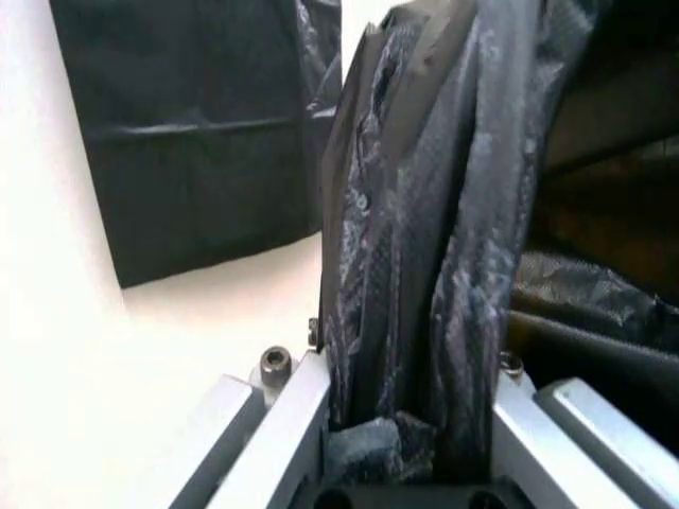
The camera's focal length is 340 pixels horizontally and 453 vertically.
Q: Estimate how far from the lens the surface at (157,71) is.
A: 0.329 meters
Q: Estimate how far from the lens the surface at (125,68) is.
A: 0.315 meters
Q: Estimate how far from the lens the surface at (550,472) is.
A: 0.061 meters
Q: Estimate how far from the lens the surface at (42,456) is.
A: 0.374 meters
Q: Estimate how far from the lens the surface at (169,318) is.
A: 0.422 meters
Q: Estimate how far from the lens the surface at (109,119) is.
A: 0.318 meters
